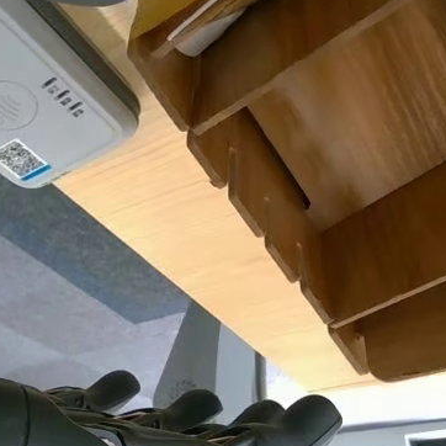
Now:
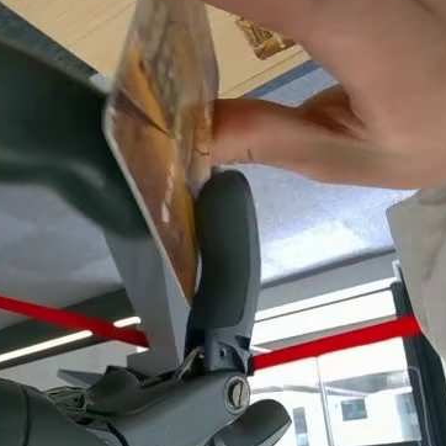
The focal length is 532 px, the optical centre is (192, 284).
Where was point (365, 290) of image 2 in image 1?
out of view
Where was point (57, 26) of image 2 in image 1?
[248, 330]
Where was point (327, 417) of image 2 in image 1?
out of view
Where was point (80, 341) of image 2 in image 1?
out of view
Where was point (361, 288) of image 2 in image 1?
out of view
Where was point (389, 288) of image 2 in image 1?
out of view
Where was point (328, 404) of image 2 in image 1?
out of view
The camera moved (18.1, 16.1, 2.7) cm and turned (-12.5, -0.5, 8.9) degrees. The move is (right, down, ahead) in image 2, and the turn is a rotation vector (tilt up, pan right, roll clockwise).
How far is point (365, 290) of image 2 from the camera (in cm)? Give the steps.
Match in image 1: out of view, so can't triangulate
Depth by eye ~ 384.3 cm
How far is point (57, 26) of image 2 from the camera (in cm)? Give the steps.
Match in image 1: (248, 330)
Lens distortion: small
With the camera's turn undone = (248, 330) rotated by (12.5, 0.5, -8.9) degrees = (251, 204)
Shift in x = 251 - 57 = 194 px
Pixels from centre = 251 - 192 = 59 px
Depth = (focal length * move right - pixels from centre * move ahead) / shift = (532 * 18.1 - 59 * 2.7) / 194 = (9629.2 - 159.3) / 194 = 9469.9 / 194 = 48.8 cm
